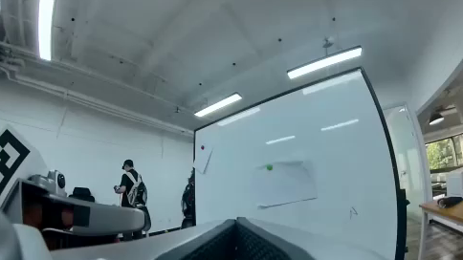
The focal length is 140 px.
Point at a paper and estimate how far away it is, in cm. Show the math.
Pixel: (279, 184)
Edge pixels: (279, 162), (287, 202)
Size in the image = sqrt((287 - 279)^2 + (202 - 162)^2) = 41 px
Real size ≈ 20.1 cm
Depth = focal length * real size / size in the image = 140 * 20.1 / 41 = 68.6 cm
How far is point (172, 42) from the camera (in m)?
2.154
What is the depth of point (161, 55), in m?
2.359
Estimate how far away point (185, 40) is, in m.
2.166
